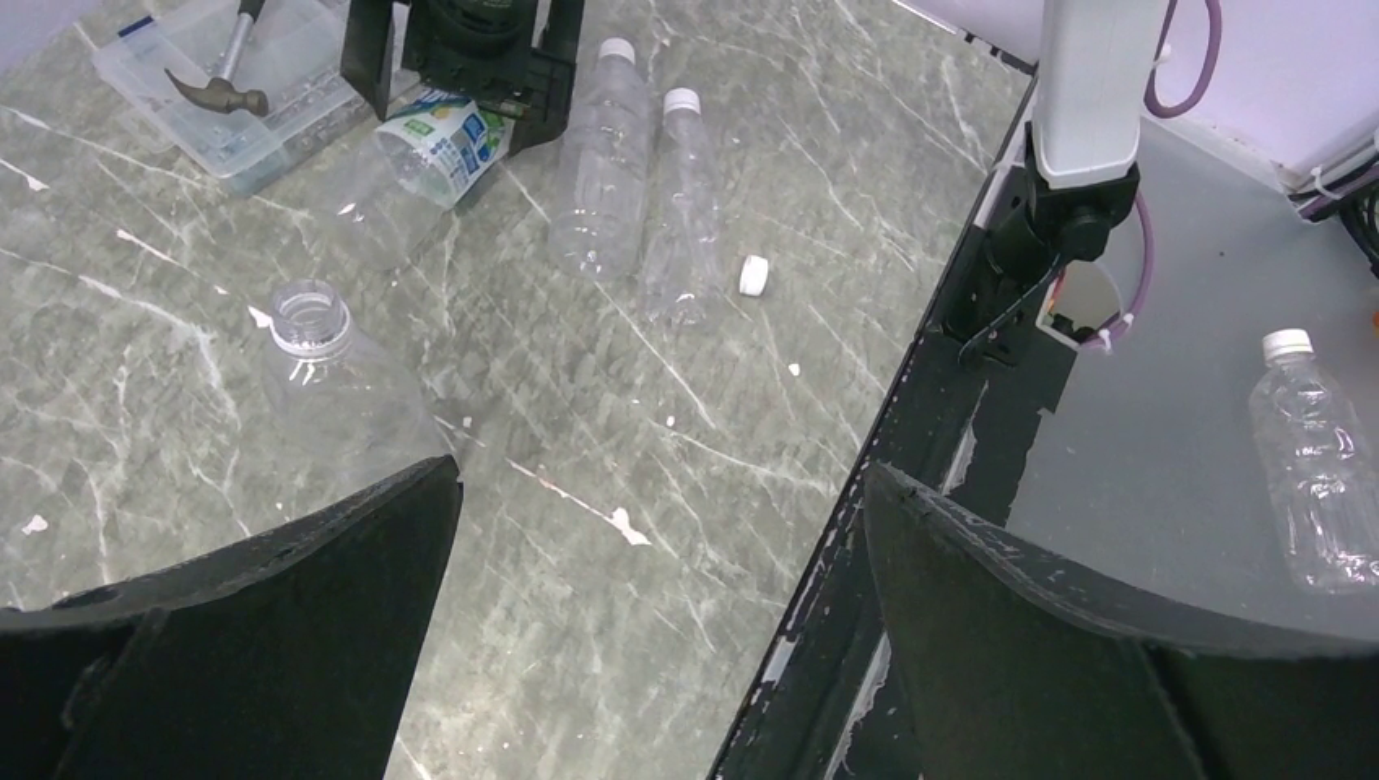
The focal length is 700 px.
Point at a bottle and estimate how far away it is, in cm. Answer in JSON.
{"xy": [605, 147], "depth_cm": 52.1}
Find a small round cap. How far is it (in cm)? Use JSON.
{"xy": [1285, 342], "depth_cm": 58.2}
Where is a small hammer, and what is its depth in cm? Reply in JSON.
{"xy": [217, 96], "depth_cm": 48.1}
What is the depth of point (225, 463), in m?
0.452
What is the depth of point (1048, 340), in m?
0.584
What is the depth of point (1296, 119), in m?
0.676
